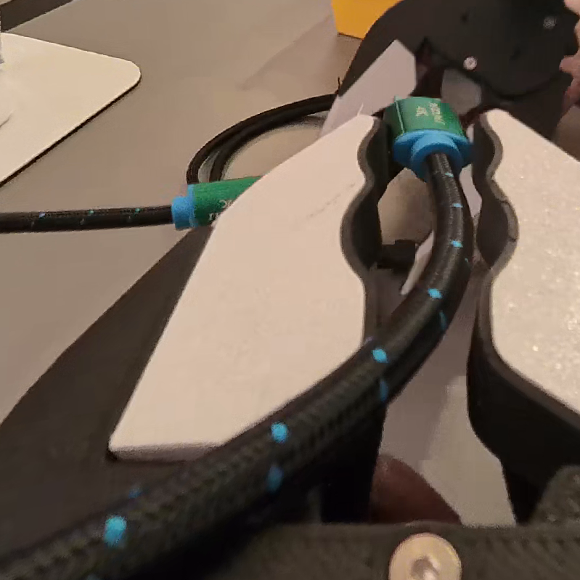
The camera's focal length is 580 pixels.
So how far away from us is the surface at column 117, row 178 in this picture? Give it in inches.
16 inches.

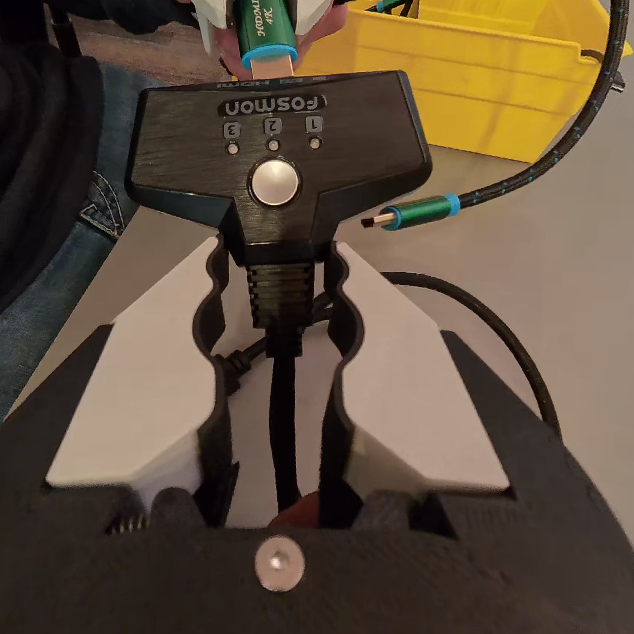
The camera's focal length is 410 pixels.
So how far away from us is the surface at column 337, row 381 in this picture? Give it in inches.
3 inches.

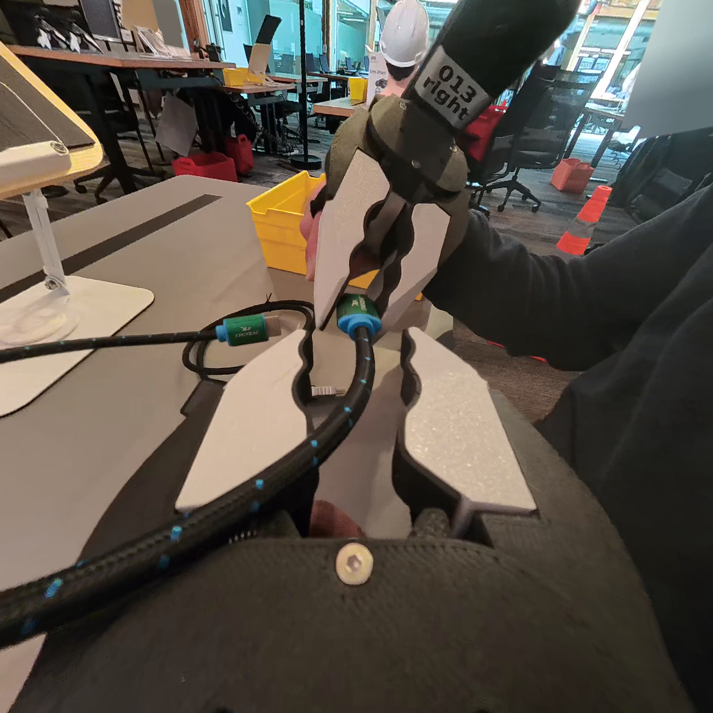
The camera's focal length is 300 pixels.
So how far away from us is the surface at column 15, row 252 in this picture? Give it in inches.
19 inches.

